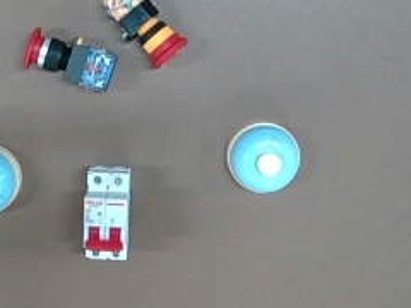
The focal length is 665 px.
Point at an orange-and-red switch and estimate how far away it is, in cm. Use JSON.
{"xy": [144, 24], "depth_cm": 57.2}
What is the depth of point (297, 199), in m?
0.60
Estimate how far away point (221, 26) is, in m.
0.59
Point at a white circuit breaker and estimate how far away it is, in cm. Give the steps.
Pixel: (105, 212)
Edge pixels: (106, 166), (106, 259)
Size in the image = 259 - 166 = 93 px
Physical size: about 7.7 cm
Depth = focal length * physical size / size in the image = 665 * 7.7 / 93 = 55.1 cm
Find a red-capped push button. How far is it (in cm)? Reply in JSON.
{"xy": [74, 58], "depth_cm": 57.1}
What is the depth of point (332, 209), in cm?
60.5
